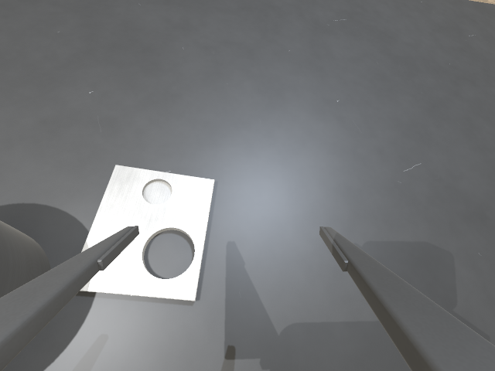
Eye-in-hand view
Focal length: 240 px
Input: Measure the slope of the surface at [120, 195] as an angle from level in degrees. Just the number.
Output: 0
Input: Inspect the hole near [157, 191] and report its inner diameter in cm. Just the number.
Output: 3.0
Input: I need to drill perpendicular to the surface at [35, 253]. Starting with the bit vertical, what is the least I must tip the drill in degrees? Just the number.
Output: 86
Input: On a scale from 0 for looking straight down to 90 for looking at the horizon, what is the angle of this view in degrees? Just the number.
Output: 28
